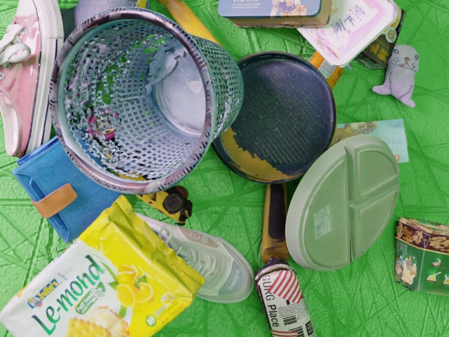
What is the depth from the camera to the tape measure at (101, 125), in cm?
91.1
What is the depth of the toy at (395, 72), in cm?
112.4
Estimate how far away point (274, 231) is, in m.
0.949
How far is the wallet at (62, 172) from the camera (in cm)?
86.2
